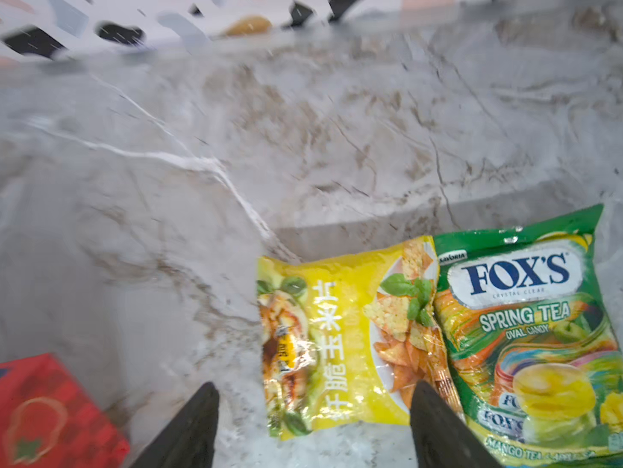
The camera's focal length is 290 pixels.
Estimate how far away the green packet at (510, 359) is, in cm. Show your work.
Real span ≈ 12.0 cm
Edges: (451, 376), (613, 331)
Span in pixels = √((613 − 451)² + (376 − 331)²) = 168 px
Distance from the camera = focal length × real span / span in pixels = 290 × 12.0 / 168 = 20.7 cm
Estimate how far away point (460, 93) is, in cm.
26.6
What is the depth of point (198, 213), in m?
0.269
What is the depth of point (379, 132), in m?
0.266
